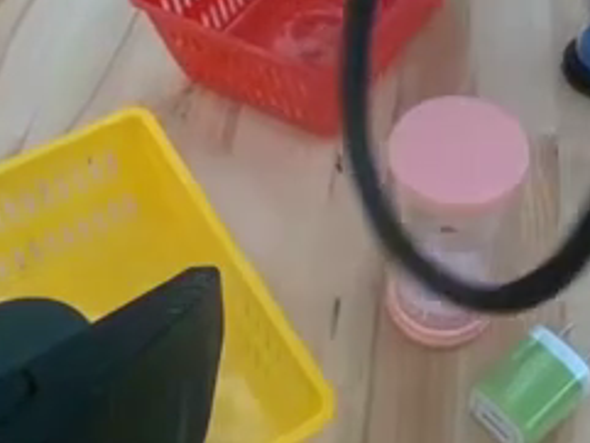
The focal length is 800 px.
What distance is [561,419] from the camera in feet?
0.915

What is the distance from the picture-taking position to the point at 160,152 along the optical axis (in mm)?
309

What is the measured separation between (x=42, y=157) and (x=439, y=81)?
194mm

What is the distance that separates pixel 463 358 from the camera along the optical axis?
0.311m

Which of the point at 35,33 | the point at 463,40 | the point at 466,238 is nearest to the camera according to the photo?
the point at 466,238

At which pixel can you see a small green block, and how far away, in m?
(530, 387), 0.274 m

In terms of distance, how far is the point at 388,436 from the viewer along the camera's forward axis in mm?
296

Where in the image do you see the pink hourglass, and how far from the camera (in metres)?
(454, 219), 0.244 metres

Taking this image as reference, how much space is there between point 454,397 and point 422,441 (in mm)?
21

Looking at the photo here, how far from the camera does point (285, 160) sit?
0.374 m

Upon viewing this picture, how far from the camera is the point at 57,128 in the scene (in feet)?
1.302

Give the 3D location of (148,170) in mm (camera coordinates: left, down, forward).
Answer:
(59, -22, 331)

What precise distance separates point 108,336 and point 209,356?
2.0 cm

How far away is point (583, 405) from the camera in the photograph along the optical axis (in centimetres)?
29.6

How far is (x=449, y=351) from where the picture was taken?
0.313 m

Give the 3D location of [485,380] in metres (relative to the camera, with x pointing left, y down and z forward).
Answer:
(-0.068, 0.056, 0.281)

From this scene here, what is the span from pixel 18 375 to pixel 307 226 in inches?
10.98

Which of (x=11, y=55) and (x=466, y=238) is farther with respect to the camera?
(x=11, y=55)

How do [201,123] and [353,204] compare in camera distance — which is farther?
[201,123]
